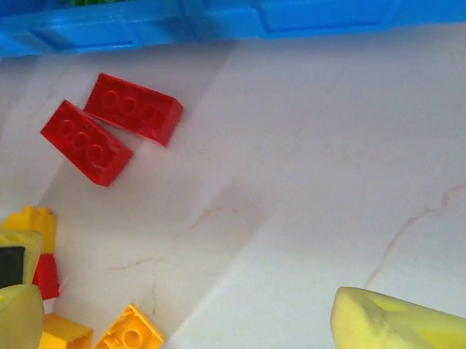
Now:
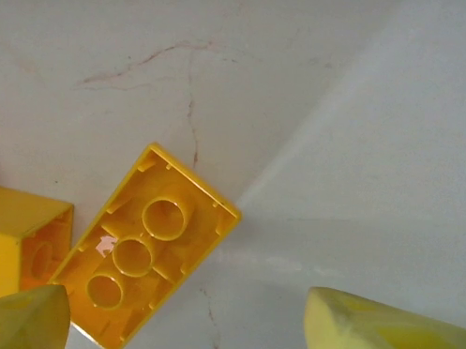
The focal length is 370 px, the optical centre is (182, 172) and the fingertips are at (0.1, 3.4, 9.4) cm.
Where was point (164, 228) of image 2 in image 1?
[131, 344]
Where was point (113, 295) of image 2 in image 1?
out of view
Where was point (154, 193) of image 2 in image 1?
[129, 326]
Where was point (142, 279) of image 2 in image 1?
out of view
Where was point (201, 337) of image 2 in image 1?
out of view
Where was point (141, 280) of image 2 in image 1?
out of view
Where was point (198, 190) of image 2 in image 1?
[147, 327]
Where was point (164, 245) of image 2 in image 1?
out of view
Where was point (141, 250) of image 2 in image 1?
out of view
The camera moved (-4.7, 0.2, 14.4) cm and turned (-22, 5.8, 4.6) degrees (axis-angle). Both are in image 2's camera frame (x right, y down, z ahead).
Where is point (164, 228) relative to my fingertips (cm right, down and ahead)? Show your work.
Same point in image 1: (131, 344)
Lens distortion: small
Without the rotation = (131, 344) rotated by (22, -5.8, -4.6) degrees = (106, 197)
Shift in x = 106 - 164 = -58 px
Pixels from centre = 106 - 182 = -76 px
Depth = (focal length * move right - pixels from centre * move ahead) / shift = (370 * (-4.7) - (-76) * 14.4) / (-58) = (-1739 - (-1094.4)) / (-58) = -644.6 / (-58) = 11.1 cm
Right of the camera = (x - centre x) * depth / focal length = (164 - 182) * 11.1 / 370 = -0.5 cm
Down from the camera = (y - centre y) * depth / focal length = (228 - 172) * 11.1 / 370 = 1.7 cm
Offset = (right, down, depth) - fingertips = (-0.5, 1.7, 11.1) - (0.1, 3.4, 9.4) = (-0.6, -1.7, 1.7) cm
Is that point where the fingertips would close? no
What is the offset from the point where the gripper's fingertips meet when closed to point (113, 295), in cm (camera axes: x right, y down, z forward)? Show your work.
Same point in image 1: out of view, so can't triangulate
Depth ≈ 11.6 cm
Right of the camera = (x - centre x) * depth / focal length = (113 - 182) * 11.6 / 370 = -2.2 cm
Down from the camera = (y - centre y) * depth / focal length = (295 - 172) * 11.6 / 370 = 3.9 cm
Offset = (right, down, depth) - fingertips = (-2.2, 3.9, 11.6) - (0.1, 3.4, 9.4) = (-2.3, 0.5, 2.2) cm
Is that point where the fingertips would close? no
